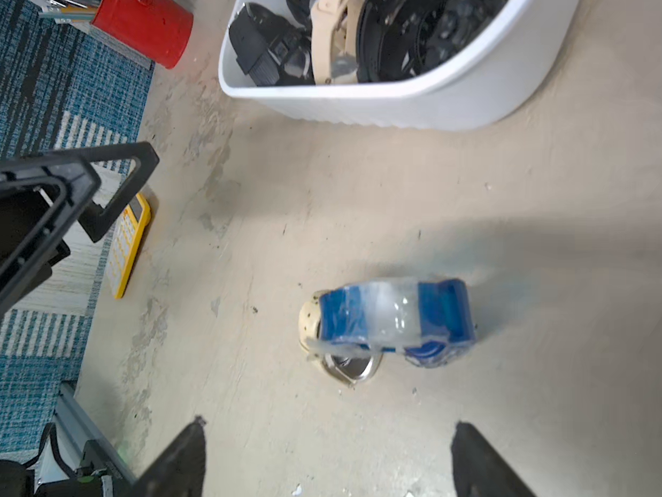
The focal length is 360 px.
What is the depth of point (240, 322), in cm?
31.1
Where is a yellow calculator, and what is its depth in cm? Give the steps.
Position in the image: (133, 220)
Endpoints: (110, 287), (142, 195)
Span in the image = √((142 - 110)² + (287 - 195)²) = 97 px
Physical span ≈ 14.2 cm
Distance from the camera = focal length · physical span / span in the image = 360 · 14.2 / 97 = 52.7 cm
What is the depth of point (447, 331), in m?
0.129
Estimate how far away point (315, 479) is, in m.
0.222
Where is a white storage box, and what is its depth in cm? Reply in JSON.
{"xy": [476, 89], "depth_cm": 15.3}
